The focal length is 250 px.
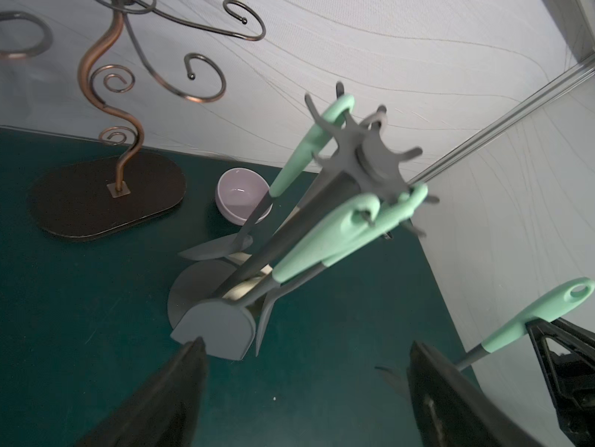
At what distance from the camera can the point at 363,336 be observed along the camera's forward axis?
57.4 centimetres

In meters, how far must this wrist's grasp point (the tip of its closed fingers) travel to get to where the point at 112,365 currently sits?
0.39

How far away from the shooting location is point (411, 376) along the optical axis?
92 mm

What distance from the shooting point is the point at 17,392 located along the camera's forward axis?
0.31m

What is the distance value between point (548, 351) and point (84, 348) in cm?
54.1

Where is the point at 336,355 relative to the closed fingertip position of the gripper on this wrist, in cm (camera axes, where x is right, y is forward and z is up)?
(7.8, 42.5, -20.6)

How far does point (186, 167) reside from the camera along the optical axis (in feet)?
1.74

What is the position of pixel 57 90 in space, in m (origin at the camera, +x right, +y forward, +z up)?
(-0.357, 0.381, 0.186)

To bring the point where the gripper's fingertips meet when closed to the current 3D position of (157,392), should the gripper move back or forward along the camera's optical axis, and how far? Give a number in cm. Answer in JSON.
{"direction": "back", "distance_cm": 2.6}

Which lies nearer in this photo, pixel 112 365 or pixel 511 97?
pixel 112 365

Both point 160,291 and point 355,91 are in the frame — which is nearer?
point 160,291

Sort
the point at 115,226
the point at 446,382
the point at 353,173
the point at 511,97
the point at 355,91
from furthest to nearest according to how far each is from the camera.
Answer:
the point at 511,97
the point at 355,91
the point at 115,226
the point at 353,173
the point at 446,382

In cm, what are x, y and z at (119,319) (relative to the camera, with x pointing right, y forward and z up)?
(-25.9, 37.9, -13.0)

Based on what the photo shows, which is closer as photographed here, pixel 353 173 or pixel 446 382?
pixel 446 382

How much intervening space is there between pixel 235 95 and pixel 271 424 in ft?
1.74

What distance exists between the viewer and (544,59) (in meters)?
0.52

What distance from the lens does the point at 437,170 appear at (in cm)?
84.2

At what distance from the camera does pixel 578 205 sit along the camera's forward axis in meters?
0.57

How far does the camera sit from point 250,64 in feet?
1.34

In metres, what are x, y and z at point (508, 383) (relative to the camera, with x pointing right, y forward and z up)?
(0.588, 0.684, -0.415)

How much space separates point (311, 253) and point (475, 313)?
83.1 cm

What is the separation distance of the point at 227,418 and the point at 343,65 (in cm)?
58.2

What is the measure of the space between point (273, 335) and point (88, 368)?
265 mm

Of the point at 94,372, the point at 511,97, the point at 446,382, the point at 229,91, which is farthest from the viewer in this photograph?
the point at 511,97

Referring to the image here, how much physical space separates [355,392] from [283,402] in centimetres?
16.1

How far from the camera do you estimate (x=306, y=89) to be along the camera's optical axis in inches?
18.82

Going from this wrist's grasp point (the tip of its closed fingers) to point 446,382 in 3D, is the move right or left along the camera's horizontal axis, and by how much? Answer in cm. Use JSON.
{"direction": "right", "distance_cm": 3.9}
